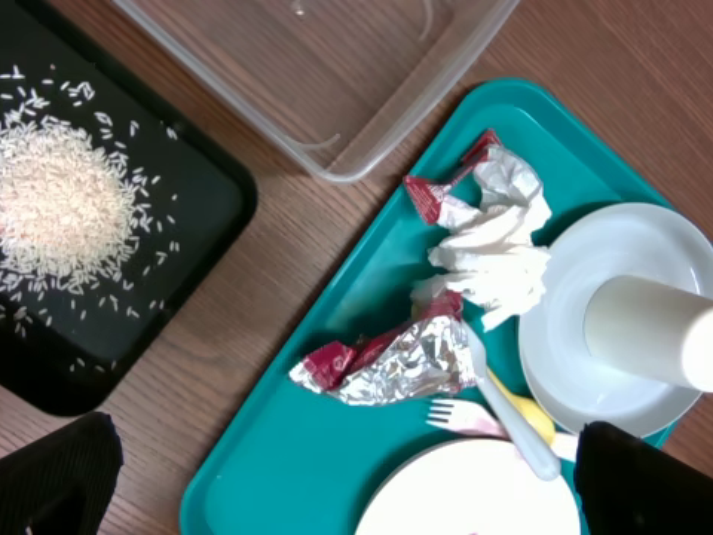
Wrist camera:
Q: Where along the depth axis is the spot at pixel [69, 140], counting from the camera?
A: The image puts the spot at pixel [69, 140] at a depth of 298 mm.
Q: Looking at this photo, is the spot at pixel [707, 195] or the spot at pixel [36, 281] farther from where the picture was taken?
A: Between the spot at pixel [36, 281] and the spot at pixel [707, 195], the one that lies farther from the camera is the spot at pixel [707, 195].
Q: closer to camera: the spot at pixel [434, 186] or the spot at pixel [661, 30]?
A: When the spot at pixel [434, 186] and the spot at pixel [661, 30] are compared by distance to the camera, the closer is the spot at pixel [434, 186].
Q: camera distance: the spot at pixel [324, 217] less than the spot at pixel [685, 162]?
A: Yes
